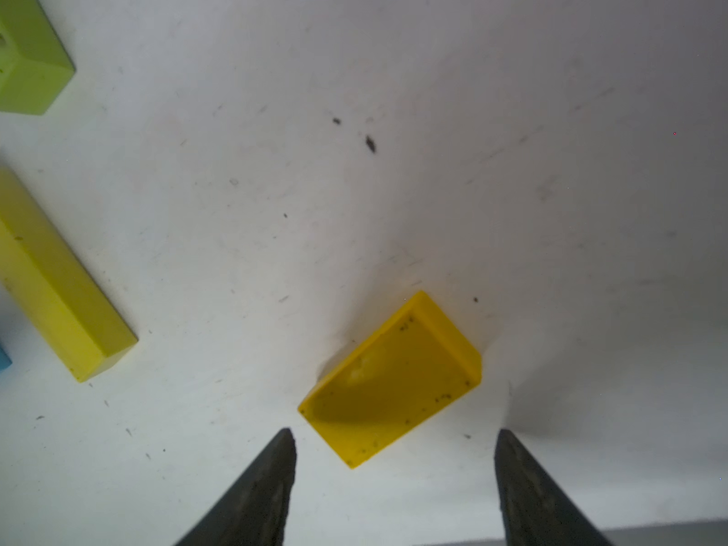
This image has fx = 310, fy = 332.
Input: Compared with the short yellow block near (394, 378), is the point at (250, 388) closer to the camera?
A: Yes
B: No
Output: B
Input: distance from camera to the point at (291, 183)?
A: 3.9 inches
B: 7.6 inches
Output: A
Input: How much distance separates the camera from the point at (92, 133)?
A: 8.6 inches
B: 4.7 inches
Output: B
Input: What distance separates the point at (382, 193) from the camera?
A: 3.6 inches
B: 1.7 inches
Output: A
